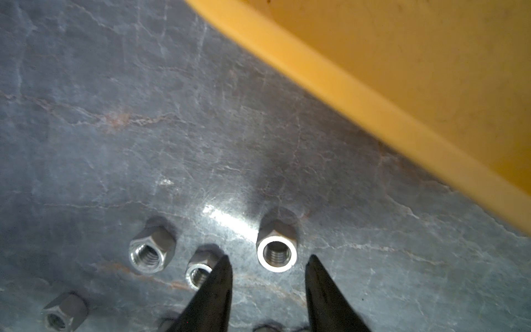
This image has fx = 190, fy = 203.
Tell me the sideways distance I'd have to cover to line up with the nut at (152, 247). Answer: Left 7.5cm.
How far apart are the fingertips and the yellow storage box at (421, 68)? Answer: 11.7cm.
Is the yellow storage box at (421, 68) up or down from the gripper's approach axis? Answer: Up.
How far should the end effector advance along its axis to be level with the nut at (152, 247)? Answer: 2.1cm.
